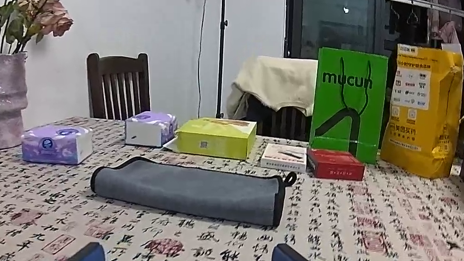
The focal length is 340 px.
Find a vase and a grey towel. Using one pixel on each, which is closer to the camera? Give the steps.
Vase: pixel (2, 94), depth: about 72.7 cm
Grey towel: pixel (202, 192), depth: about 50.2 cm
Compare the depths: 50.2 < 72.7
Closer: grey towel
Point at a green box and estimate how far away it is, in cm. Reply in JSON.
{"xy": [350, 80], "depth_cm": 72.4}
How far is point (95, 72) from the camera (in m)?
1.224
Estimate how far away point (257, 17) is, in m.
2.045
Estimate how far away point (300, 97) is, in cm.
156.5
